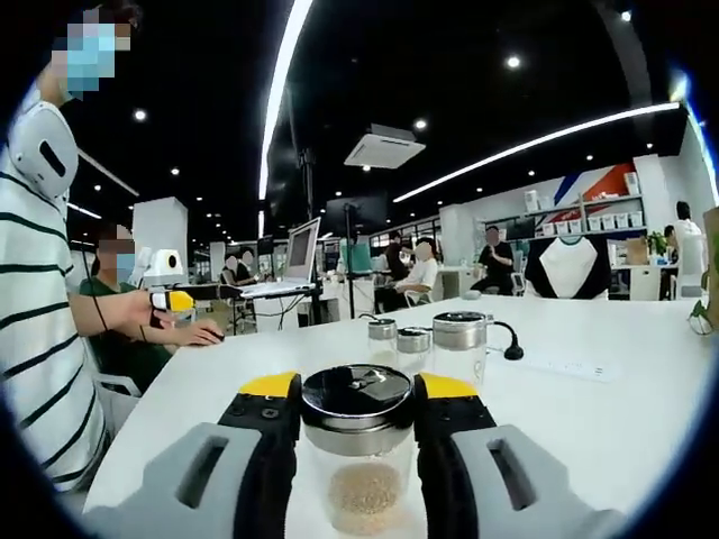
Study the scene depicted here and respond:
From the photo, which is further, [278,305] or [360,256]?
[360,256]

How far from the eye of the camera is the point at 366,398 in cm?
8.6

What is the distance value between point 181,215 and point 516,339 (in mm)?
5332

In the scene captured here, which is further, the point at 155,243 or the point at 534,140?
the point at 155,243

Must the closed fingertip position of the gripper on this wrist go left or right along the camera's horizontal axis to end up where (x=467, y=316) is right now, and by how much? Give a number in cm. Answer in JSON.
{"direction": "right", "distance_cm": 9.3}

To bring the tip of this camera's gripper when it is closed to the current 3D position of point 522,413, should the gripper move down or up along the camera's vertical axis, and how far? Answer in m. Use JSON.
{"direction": "down", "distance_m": 0.108}

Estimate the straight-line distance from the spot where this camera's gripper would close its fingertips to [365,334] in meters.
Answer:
0.489

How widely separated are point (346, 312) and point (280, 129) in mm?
2389

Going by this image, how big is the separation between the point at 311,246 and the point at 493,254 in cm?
285.7

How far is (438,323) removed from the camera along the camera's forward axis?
206 mm

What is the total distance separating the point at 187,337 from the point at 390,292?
216.4 cm

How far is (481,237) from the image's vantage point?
521.5cm

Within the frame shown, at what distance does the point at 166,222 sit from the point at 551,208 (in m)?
7.678

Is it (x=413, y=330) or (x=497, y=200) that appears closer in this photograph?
(x=413, y=330)

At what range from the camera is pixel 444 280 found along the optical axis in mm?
3737

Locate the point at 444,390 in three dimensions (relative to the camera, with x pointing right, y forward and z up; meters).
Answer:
(0.035, 0.082, -0.050)

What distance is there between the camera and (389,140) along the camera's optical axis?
8.997 ft

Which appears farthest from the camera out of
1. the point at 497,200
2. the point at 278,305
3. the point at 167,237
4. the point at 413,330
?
the point at 497,200

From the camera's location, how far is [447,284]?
364.3cm

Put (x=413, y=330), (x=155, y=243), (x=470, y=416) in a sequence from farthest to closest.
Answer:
1. (x=155, y=243)
2. (x=413, y=330)
3. (x=470, y=416)

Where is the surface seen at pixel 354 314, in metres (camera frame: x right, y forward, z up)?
(-0.027, 2.276, -0.453)

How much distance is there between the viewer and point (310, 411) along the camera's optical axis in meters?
0.082

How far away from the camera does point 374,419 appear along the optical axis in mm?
75

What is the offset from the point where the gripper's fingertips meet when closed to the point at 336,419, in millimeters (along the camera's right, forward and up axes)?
(-19, -52, -1)

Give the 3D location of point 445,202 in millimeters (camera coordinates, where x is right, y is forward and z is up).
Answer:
(2215, 5500, 1656)

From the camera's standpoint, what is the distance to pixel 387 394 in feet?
0.283

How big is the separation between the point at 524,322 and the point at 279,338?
654 mm
